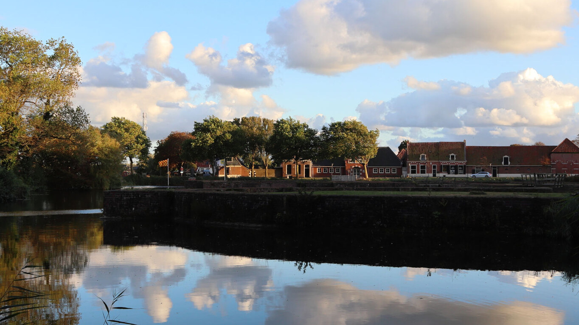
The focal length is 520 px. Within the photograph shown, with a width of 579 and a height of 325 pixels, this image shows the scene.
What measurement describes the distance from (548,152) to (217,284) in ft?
217

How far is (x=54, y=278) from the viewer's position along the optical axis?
1172 centimetres

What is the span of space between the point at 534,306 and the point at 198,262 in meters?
8.50

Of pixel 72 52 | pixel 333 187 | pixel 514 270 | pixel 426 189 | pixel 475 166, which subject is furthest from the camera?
pixel 475 166

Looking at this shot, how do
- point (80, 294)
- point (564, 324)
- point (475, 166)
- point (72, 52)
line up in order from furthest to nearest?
point (475, 166), point (72, 52), point (80, 294), point (564, 324)

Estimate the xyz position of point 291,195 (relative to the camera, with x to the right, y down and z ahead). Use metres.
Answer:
(0.10, 1.35, 21.33)

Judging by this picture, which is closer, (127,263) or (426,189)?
(127,263)

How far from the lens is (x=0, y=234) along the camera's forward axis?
19274mm

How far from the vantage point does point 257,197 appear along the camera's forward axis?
2199cm

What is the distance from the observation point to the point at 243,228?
70.9ft

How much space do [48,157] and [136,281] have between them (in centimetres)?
4266

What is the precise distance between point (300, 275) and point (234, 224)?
1083 cm

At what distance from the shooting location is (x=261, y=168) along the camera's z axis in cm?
7589

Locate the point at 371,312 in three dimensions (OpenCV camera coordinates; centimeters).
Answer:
(138, 252, 869)

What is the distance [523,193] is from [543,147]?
50399 millimetres

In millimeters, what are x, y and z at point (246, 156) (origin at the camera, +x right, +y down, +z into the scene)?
(-4848, -745, 60746)

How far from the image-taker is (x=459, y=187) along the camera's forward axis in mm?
27010

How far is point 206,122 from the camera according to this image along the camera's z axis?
59.7 meters

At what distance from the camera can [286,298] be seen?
9834 mm

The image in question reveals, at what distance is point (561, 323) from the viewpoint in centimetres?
791

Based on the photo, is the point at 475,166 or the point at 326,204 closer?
the point at 326,204

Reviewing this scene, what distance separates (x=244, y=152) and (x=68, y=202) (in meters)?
25.1

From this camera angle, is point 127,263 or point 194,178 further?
point 194,178
